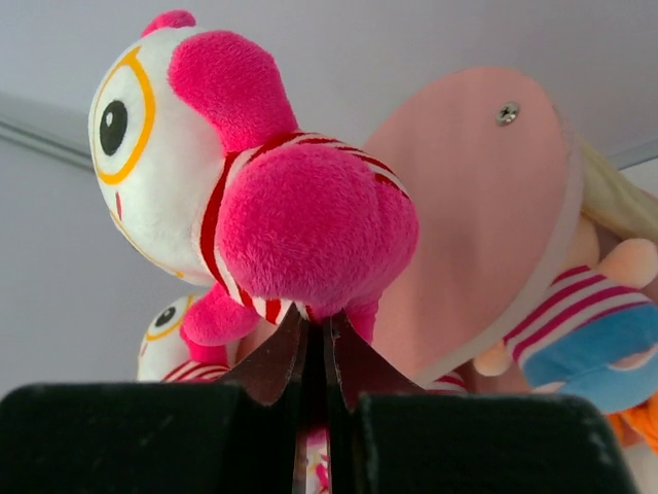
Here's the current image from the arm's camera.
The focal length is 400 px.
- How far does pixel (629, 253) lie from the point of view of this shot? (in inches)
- From where the picture was taken, pixel (629, 253) is about 9.3 in away.
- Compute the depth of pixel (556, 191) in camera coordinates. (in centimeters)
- Pixel (556, 191) sits 16.4 cm from the camera.
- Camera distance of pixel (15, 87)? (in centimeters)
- Measured from the camera, pixel (15, 87) is 53.1 cm away.
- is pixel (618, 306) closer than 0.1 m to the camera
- No.
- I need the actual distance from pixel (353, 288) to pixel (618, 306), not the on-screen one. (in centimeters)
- The estimated distance from pixel (618, 306) to pixel (353, 288) is 19.5 cm.
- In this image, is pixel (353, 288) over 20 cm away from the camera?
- No.
